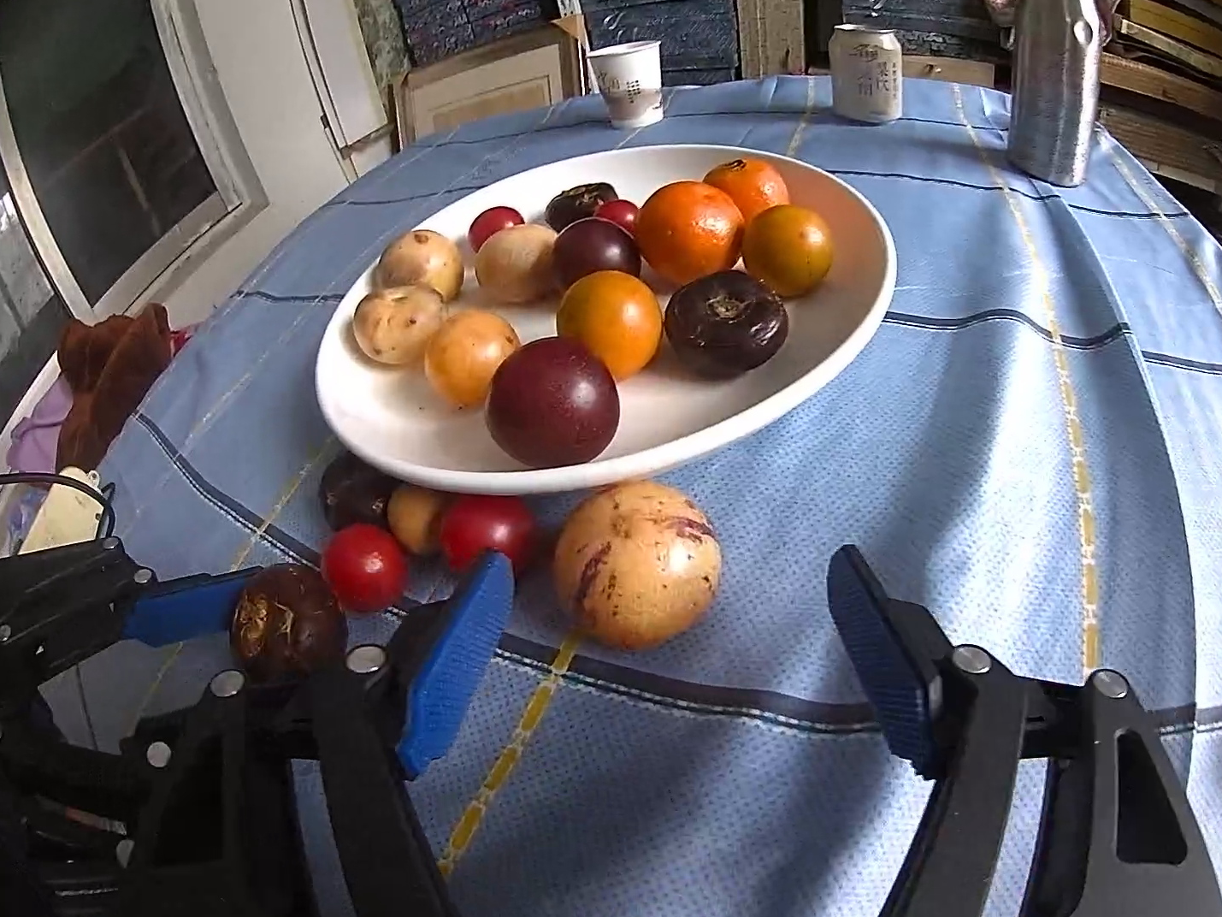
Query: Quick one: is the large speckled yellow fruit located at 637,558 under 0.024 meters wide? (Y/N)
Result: N
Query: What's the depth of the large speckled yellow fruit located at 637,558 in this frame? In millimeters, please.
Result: Approx. 120 millimeters
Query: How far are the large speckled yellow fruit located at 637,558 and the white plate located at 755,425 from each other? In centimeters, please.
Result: Approx. 4.5 centimeters
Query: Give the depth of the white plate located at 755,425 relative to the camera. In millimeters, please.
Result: Approx. 134 millimeters
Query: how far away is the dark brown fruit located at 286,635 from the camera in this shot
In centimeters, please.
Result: Approx. 9.7 centimeters
